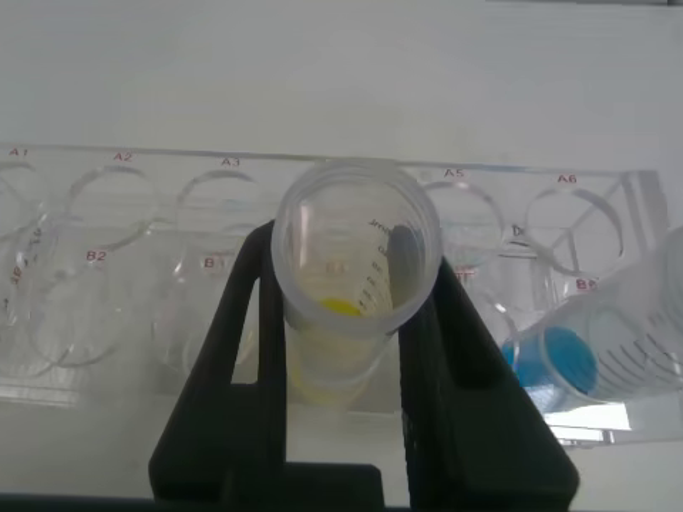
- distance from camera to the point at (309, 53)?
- ~10.6 in
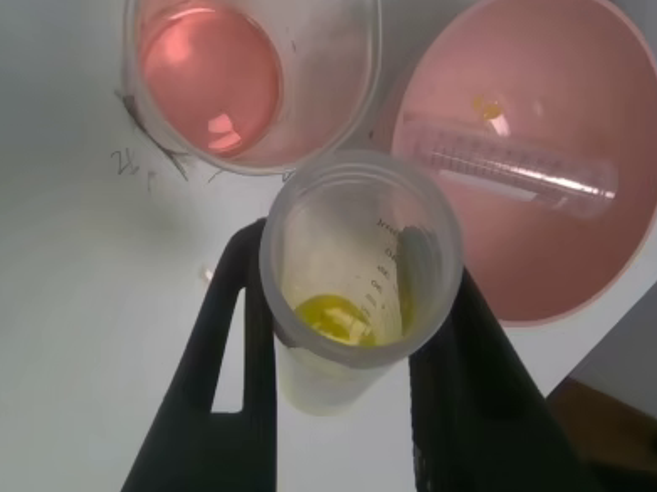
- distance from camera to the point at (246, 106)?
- ~10.5 in
